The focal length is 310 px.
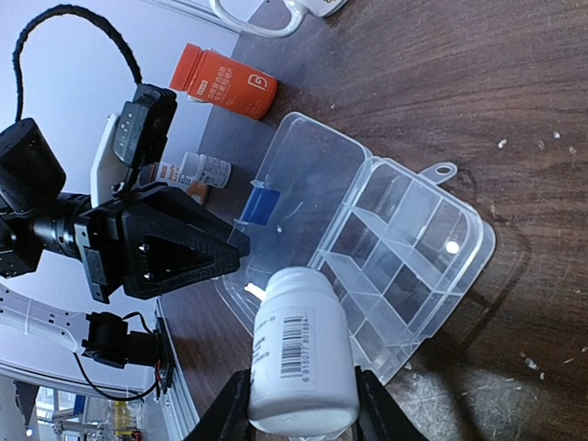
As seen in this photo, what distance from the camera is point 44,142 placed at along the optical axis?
0.581 feet

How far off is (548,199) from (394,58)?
4.76 inches

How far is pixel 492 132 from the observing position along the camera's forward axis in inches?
3.85

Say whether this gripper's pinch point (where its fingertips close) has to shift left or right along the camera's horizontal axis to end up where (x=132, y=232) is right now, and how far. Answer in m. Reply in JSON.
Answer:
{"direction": "left", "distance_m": 0.106}

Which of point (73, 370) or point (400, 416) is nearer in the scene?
point (400, 416)

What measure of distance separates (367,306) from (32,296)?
0.80m

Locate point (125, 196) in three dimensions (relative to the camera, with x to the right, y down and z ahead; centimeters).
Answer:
(-12.4, -1.6, 20.1)

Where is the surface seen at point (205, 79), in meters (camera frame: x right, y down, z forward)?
(-0.090, -0.135, 0.274)

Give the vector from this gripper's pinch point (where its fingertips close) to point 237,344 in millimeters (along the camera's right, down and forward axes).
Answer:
(-52, 50, 150)

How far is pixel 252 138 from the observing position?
0.34 metres

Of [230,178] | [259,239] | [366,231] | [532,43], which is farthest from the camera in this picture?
[230,178]

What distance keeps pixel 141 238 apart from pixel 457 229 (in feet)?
0.57

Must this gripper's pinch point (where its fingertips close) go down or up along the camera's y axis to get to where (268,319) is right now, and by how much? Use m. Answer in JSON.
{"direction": "up", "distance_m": 0.023}

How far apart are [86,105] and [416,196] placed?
0.75 metres

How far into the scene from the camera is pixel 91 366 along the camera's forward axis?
1.990 ft

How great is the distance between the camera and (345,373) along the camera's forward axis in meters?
0.08

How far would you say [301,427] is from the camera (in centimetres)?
7.3

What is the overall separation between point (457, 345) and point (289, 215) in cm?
12.9

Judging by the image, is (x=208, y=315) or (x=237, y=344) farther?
(x=208, y=315)

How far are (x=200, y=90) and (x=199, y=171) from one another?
10.4cm

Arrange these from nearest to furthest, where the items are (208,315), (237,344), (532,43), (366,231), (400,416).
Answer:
(400,416)
(532,43)
(366,231)
(237,344)
(208,315)

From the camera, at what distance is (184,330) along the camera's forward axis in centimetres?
40.8

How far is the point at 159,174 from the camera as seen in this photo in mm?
411

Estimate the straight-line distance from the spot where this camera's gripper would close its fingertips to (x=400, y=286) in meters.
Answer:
0.05

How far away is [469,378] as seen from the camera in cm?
8.3

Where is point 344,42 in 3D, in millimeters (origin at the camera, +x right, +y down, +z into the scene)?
(36, -135, 212)

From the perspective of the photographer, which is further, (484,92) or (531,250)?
(484,92)
